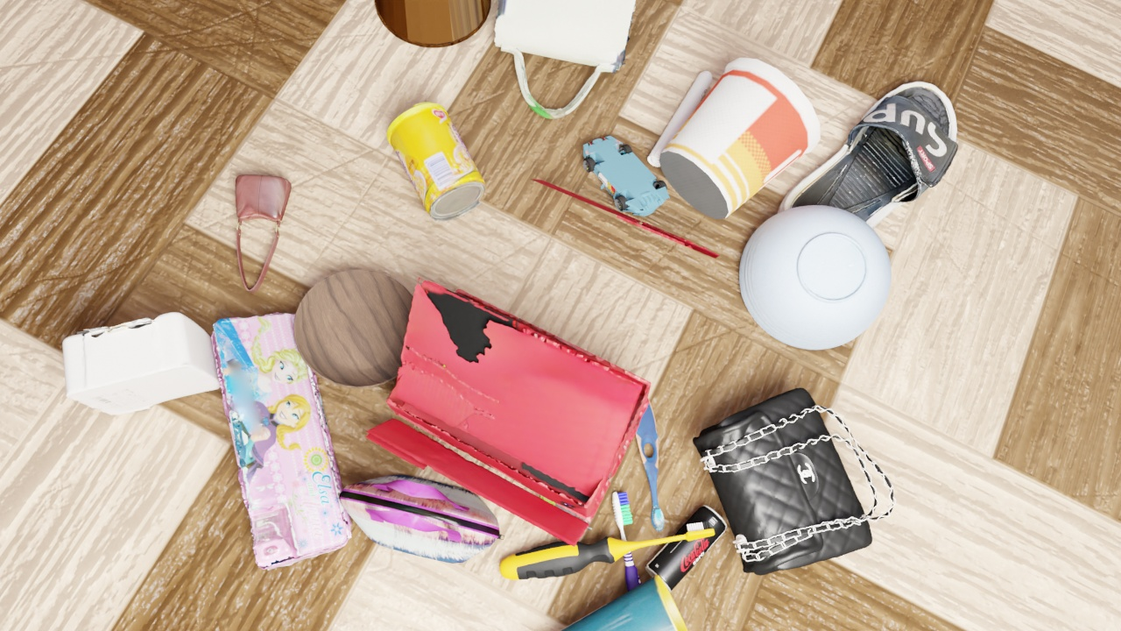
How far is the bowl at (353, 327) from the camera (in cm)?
77.3
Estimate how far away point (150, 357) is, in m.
0.674
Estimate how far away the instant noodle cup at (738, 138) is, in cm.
82.9
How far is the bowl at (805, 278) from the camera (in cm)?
79.3
